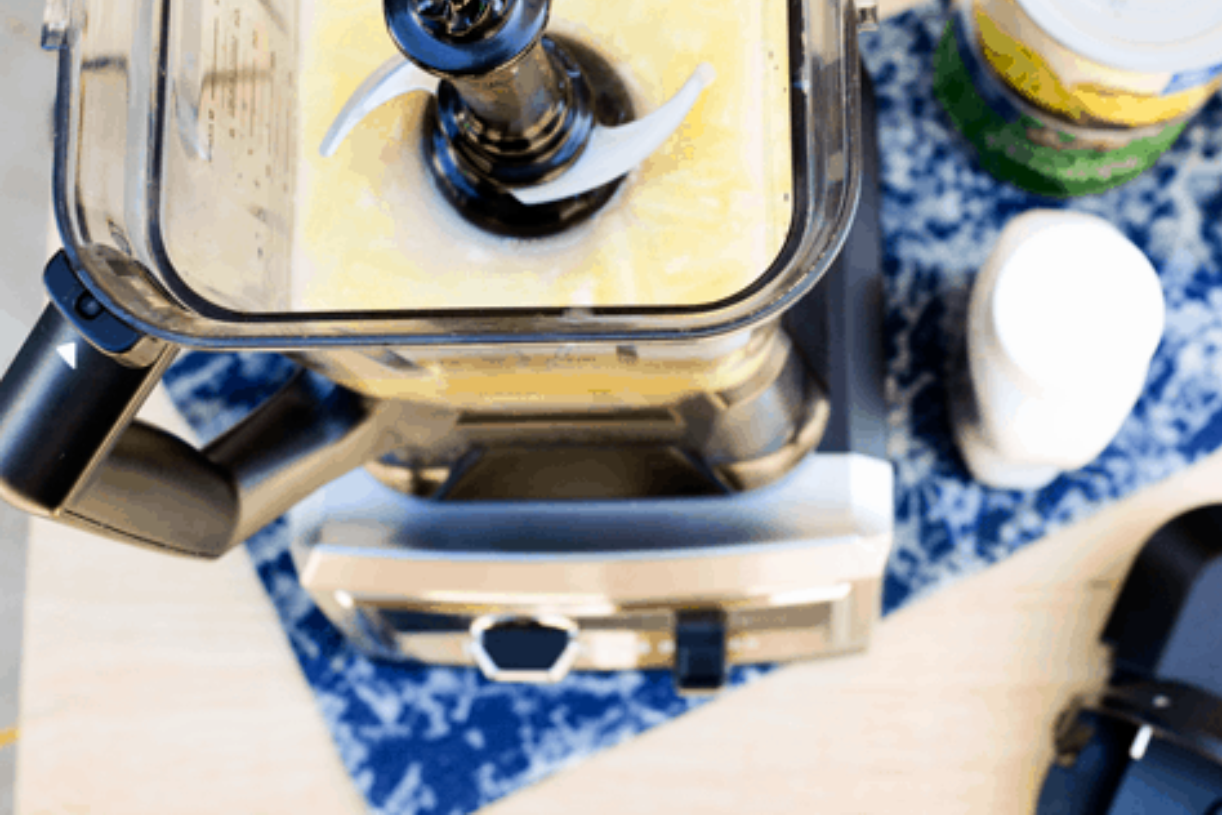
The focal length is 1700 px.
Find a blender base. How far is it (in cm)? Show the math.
Pixel: (630, 537)
Edge pixels: (341, 630), (882, 434)
Span in pixels = √((882 - 341)² + (630 - 434)²) = 575 px
True span ≈ 20.0 cm
Depth = focal length × true span / span in pixels = 1700 × 20.0 / 575 = 59.1 cm
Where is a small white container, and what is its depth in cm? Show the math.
Pixel: (1053, 346)
Edge pixels: (1006, 488), (1099, 217)
Span in pixels = √((1099 - 1006)² + (488 - 217)²) = 287 px
True span ≈ 9.7 cm
Depth = focal length × true span / span in pixels = 1700 × 9.7 / 287 = 57.5 cm
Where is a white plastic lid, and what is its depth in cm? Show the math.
Pixel: (1076, 305)
Edge pixels: (1068, 212), (1084, 390)
Span in pixels = √((1084 - 1068)² + (390 - 212)²) = 179 px
True span ≈ 6.0 cm
Depth = focal length × true span / span in pixels = 1700 × 6.0 / 179 = 57.0 cm
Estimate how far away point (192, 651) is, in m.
0.674
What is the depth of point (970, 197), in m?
0.696
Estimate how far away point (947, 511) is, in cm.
68.3
